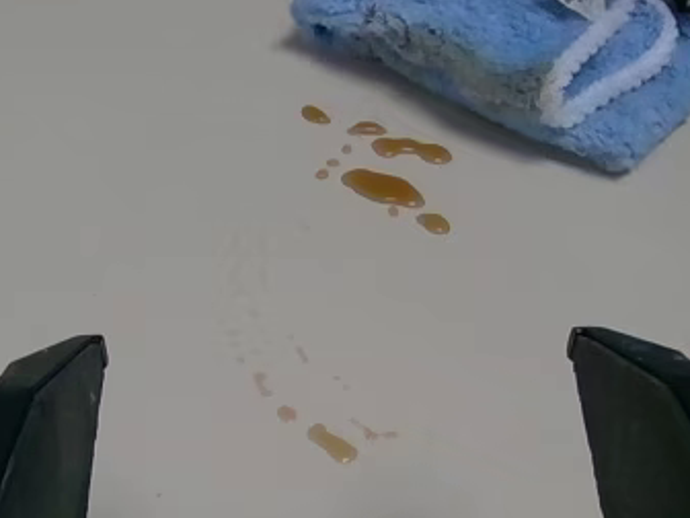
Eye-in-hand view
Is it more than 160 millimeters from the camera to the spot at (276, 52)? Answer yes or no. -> Yes
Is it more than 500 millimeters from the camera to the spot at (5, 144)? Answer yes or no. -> No
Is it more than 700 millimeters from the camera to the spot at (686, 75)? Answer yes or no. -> No
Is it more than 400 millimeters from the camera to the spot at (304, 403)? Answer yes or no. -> No
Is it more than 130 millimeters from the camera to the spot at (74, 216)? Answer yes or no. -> Yes
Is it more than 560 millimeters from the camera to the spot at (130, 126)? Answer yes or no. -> No
